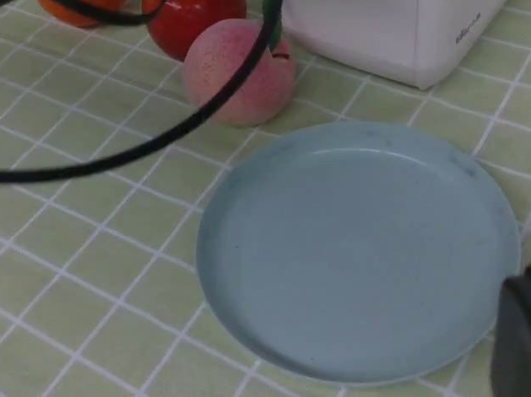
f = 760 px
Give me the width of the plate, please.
0.189 metres.

